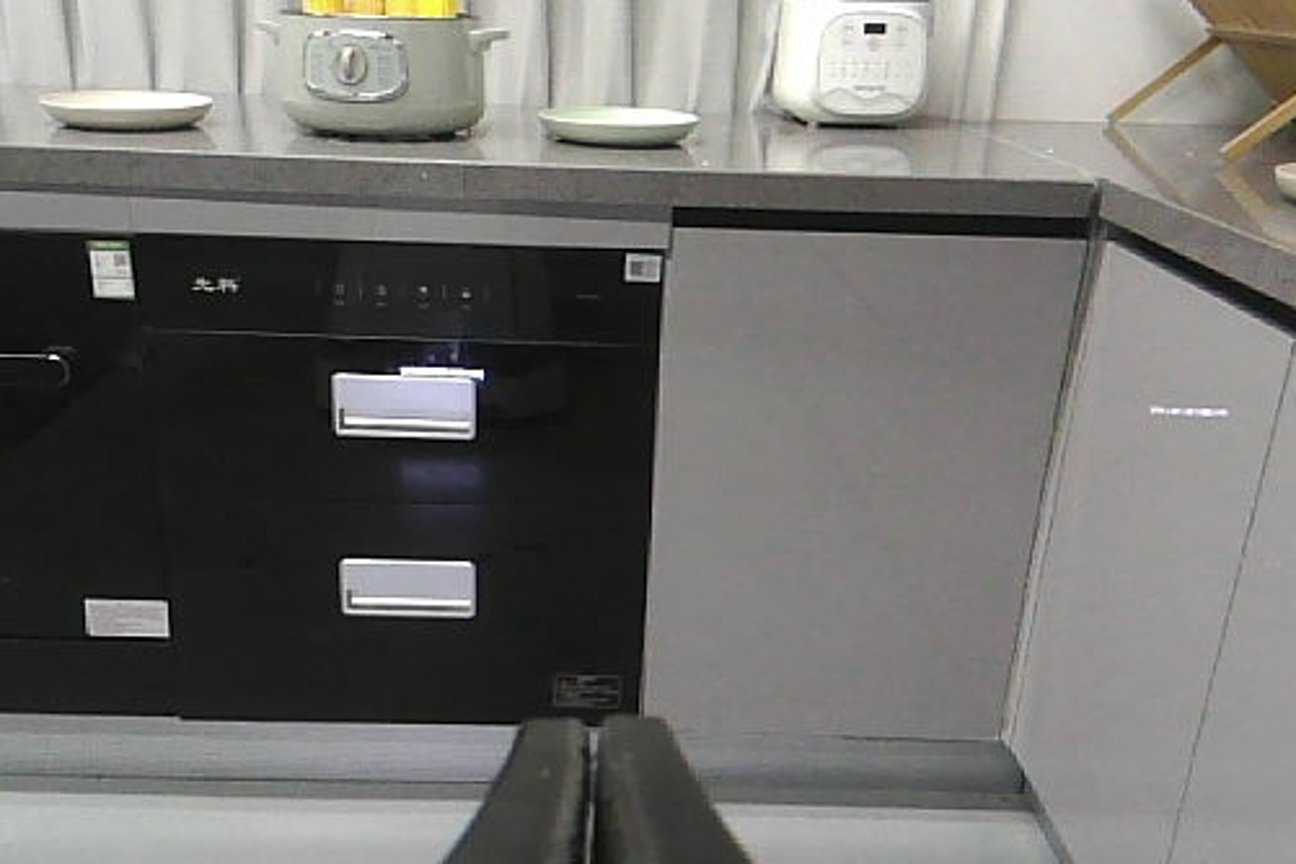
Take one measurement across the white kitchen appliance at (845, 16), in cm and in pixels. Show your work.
Real size ≈ 20.3 cm
Endpoints: (782, 14), (929, 20)
Size in the image = √((929 − 782)² + (20 − 14)²) = 147 px
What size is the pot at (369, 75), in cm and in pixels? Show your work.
Real size ≈ 23.6 cm
Endpoints: (277, 74), (481, 77)
Size in the image = √((481 − 277)² + (77 − 74)²) = 204 px
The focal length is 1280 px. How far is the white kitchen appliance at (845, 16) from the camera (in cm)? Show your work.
Depth = focal length × real size ÷ size in the image = 1280 × 20.3 ÷ 147 = 176.8 cm
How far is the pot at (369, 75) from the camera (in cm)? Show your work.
Depth = focal length × real size ÷ size in the image = 1280 × 23.6 ÷ 204 = 148.1 cm
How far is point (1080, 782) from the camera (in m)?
1.425
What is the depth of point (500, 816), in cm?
9.7
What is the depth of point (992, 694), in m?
1.651
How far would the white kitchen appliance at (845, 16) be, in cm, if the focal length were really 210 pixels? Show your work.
Depth = focal length × real size ÷ size in the image = 210 × 20.3 ÷ 147 = 29.0 cm
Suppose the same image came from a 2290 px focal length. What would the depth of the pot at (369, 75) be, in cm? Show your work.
Depth = focal length × real size ÷ size in the image = 2290 × 23.6 ÷ 204 = 264.9 cm
